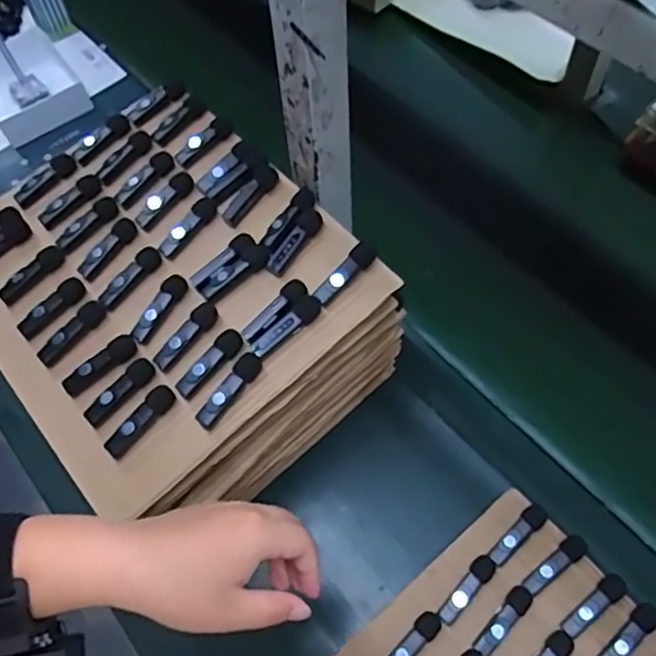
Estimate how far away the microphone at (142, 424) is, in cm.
49.8
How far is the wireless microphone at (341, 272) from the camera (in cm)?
53.0
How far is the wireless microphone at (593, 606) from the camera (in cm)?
52.9
